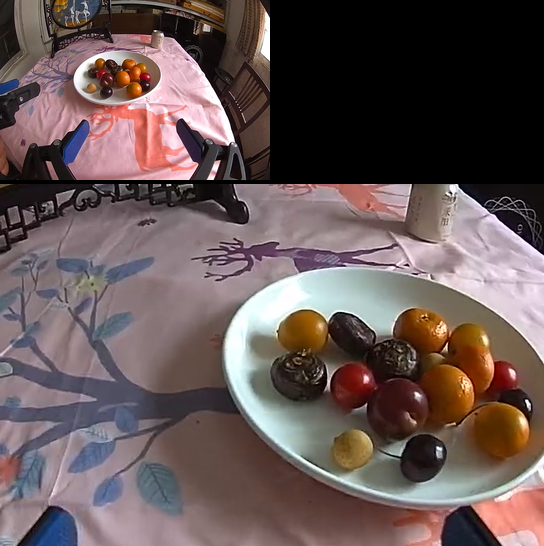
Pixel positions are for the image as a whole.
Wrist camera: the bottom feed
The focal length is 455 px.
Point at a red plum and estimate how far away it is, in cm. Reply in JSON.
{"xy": [398, 408], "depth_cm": 27.2}
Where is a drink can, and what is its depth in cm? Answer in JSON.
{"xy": [435, 205], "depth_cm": 51.5}
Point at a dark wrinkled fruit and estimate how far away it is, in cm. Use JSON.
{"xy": [298, 375], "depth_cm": 30.6}
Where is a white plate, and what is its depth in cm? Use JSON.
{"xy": [258, 326], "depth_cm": 35.7}
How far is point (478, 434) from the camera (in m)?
0.277
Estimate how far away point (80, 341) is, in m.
0.373
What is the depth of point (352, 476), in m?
0.268
